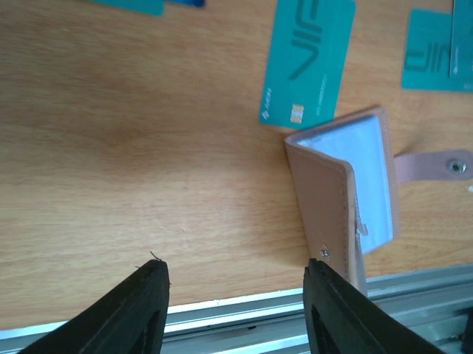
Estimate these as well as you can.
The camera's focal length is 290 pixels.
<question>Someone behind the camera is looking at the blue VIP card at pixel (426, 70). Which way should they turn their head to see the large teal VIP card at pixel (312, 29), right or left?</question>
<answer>left</answer>
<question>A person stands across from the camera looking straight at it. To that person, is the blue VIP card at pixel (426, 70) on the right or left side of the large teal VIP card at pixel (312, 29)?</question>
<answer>left</answer>
